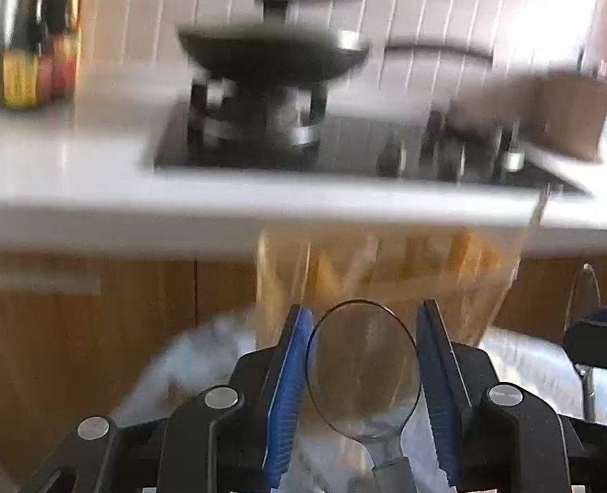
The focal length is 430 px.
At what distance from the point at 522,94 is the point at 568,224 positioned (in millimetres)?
718

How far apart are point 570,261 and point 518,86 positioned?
0.69m

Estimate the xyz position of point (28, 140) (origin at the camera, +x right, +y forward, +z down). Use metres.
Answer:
(-0.378, 0.485, -0.132)

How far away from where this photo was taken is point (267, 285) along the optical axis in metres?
0.27

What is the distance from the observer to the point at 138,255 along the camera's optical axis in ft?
1.33

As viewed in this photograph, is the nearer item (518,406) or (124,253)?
(518,406)

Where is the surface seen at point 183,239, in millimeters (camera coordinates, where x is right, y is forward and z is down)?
(-115, 399, -5)

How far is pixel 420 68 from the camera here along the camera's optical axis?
96.1 cm

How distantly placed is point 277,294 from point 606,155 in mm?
1041

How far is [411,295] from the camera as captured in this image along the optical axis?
26.2 centimetres

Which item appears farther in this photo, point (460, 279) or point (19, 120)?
point (19, 120)

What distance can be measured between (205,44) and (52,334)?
0.41 metres

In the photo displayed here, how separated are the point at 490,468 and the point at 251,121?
1.990 ft

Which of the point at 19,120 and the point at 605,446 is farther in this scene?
the point at 19,120

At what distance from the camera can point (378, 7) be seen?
0.86 m

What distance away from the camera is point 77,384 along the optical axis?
0.48 meters

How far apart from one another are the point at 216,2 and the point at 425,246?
74.4cm

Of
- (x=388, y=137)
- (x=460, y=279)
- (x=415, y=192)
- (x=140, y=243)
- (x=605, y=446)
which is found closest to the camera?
(x=605, y=446)

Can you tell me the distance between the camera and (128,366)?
47.7cm

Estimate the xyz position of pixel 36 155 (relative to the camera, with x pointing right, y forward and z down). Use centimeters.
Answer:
(-32.9, 44.2, -10.1)

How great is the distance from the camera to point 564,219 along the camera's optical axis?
513 millimetres

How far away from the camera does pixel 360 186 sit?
0.49 meters

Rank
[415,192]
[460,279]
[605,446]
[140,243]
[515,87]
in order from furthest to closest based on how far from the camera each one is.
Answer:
[515,87]
[415,192]
[140,243]
[460,279]
[605,446]
